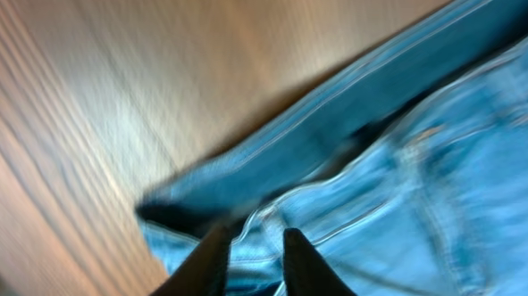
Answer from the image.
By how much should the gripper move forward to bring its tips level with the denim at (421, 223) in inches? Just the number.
3.9

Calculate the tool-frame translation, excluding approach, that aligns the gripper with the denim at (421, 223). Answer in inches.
right: 5.0 and down: 3.4

